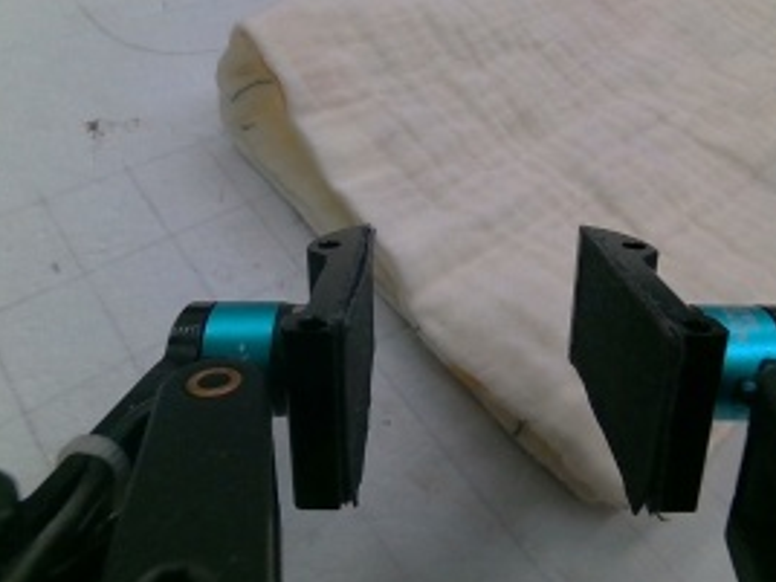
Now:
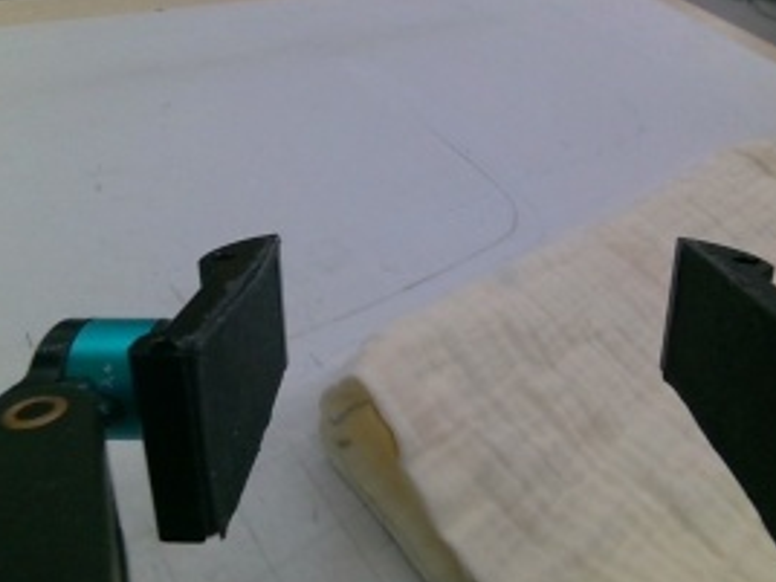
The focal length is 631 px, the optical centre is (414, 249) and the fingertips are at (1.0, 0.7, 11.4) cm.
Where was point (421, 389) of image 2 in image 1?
[318, 52]
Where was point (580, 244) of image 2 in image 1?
out of view
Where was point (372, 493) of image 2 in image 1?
[274, 170]
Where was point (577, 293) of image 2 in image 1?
[517, 5]
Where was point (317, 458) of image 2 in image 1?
[222, 145]
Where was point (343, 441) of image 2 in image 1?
[247, 125]
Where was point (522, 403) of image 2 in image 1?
[440, 91]
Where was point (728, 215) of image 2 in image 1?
out of view
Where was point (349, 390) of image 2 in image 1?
[246, 61]
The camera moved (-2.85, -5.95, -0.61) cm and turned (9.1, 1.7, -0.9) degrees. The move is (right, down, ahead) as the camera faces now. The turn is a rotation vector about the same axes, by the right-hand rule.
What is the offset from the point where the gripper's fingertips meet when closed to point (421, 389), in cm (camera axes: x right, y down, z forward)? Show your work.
In image 1: (318, 52)
Lens distortion: small
Without the rotation = (318, 52) rotated by (-9.1, -1.7, 0.9) degrees = (305, 155)
Parallax in y = 155 - 389 = -234 px
Pixels from centre = 155 - 249 = -94 px
Depth = (focal length * move down - pixels from centre * move ahead) / parallax = (631 * (-5.95) - (-94) * (-0.61)) / (-234) = (-3754.45 - 57.34) / (-234) = -3811.79 / (-234) = 16.3 cm
Right of the camera = (x - centre x) * depth / focal length = (421 - 414) * 16.3 / 631 = 0.2 cm
Down from the camera = (y - centre y) * depth / focal length = (389 - 249) * 16.3 / 631 = 3.6 cm
From the fingertips = (right, down, depth) - fingertips = (0.2, 3.6, 16.3) - (1.0, 0.7, 11.4) = (-0.8, 2.9, 4.9) cm
Between the fingers? no
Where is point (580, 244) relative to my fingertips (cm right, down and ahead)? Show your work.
In image 1: out of view, so can't triangulate
Depth by eye ~ 23.8 cm
Right of the camera = (x - centre x) * depth / focal length = (580 - 414) * 23.8 / 631 = 6.3 cm
Down from the camera = (y - centre y) * depth / focal length = (244 - 249) * 23.8 / 631 = -0.2 cm
From the fingertips = (right, down, depth) - fingertips = (6.3, -0.2, 23.8) - (1.0, 0.7, 11.4) = (5.3, -0.9, 12.4) cm
Between the fingers? no
